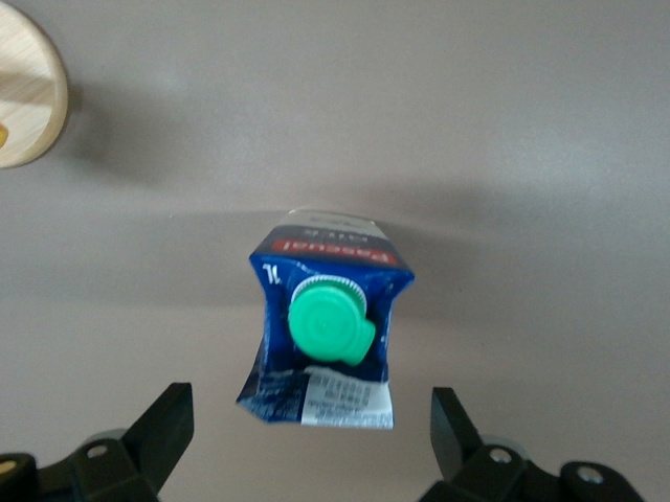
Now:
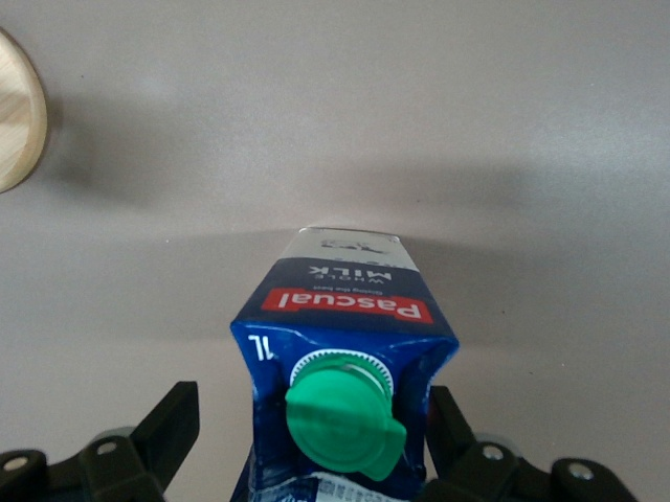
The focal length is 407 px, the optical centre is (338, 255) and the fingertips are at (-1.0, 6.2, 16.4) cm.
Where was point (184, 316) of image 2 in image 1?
[182, 285]
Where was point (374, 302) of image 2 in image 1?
[354, 250]
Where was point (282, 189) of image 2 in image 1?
[275, 176]
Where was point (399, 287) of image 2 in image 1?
[373, 245]
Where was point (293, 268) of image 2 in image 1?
[290, 230]
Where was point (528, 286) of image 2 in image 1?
[481, 268]
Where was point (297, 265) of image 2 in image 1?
[293, 228]
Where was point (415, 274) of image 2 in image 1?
[385, 241]
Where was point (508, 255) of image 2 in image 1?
[466, 241]
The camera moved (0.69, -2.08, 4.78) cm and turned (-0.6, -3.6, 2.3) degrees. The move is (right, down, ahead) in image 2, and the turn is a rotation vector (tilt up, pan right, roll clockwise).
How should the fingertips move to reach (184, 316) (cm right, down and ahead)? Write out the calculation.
Same point in image 1: (182, 285)
Lens distortion: small
With the camera's turn undone = (182, 285) rotated by (0.6, 3.6, -2.3) degrees = (212, 286)
Parallax in y = 286 - 316 = -30 px
Pixels from centre = 286 - 255 = 31 px
Depth = (focal length * move down - pixels from centre * move ahead) / parallax = (407 * (-2.08) - 31 * 4.78) / (-30) = (-846.56 - 148.18) / (-30) = -994.74 / (-30) = 33.2 cm
Right of the camera = (x - centre x) * depth / focal length = (184 - 338) * 33.2 / 407 = -12.6 cm
Down from the camera = (y - centre y) * depth / focal length = (316 - 255) * 33.2 / 407 = 5.0 cm
From the fingertips = (right, down, depth) - fingertips = (-12.6, 5.0, 33.2) - (-1.0, 6.2, 16.4) = (-11.6, -1.2, 16.8) cm
If I closed now, would that point be between the fingertips? no
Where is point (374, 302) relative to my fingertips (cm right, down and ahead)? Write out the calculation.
Same point in image 1: (354, 250)
Lens distortion: small
With the camera's turn undone = (354, 250) rotated by (0.6, 3.6, -2.3) degrees = (379, 245)
Parallax in y = 245 - 302 = -57 px
Pixels from centre = 245 - 255 = -10 px
Depth = (focal length * move down - pixels from centre * move ahead) / parallax = (407 * (-2.08) - (-10) * 4.78) / (-57) = (-846.56 - (-47.8)) / (-57) = -798.76 / (-57) = 14.0 cm
Right of the camera = (x - centre x) * depth / focal length = (374 - 338) * 14.0 / 407 = 1.2 cm
Down from the camera = (y - centre y) * depth / focal length = (302 - 255) * 14.0 / 407 = 1.6 cm
From the fingertips = (right, down, depth) - fingertips = (1.2, 1.6, 14.0) - (-1.0, 6.2, 16.4) = (2.2, -4.6, -2.4) cm
If I closed now, would that point be between the fingertips? no
